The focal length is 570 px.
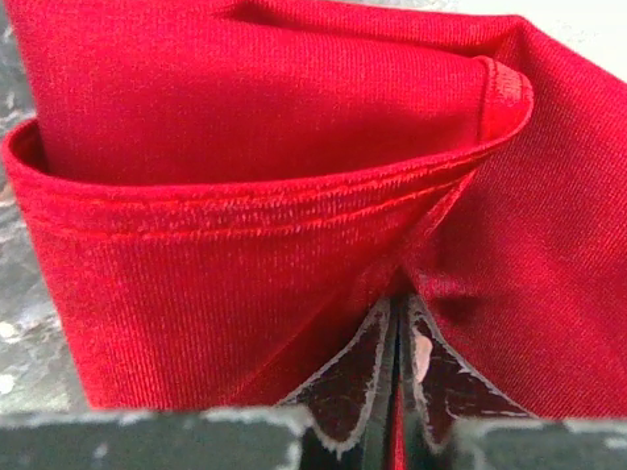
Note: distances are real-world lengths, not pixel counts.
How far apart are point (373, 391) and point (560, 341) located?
0.053m

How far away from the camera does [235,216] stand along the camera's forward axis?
0.259ft

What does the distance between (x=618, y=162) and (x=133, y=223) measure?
9.3 cm

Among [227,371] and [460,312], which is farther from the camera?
[460,312]

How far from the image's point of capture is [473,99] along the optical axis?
10.7cm

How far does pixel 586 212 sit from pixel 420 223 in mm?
38

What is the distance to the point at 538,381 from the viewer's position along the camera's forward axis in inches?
4.53

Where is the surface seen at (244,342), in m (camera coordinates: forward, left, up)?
(0.094, 0.011, -0.017)

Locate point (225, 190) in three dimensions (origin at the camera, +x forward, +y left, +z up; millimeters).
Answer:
(77, 11, 6)

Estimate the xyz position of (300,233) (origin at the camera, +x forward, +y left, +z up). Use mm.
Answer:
(85, 1, 0)

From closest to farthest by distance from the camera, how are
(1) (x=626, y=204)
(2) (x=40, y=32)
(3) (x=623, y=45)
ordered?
(2) (x=40, y=32)
(1) (x=626, y=204)
(3) (x=623, y=45)

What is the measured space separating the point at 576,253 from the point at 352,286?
0.166ft

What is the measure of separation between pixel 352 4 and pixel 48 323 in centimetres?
7.5

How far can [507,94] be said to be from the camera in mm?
109

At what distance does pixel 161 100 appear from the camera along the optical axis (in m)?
0.084

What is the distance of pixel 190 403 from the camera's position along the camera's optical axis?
0.098m

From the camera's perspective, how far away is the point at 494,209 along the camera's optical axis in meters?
0.123

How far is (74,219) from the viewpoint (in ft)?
0.246

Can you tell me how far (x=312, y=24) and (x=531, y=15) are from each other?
6.9 centimetres

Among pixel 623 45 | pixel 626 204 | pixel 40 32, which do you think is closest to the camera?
pixel 40 32

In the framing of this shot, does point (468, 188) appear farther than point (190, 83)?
Yes

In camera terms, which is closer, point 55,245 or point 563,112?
point 55,245

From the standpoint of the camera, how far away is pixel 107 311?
85 mm
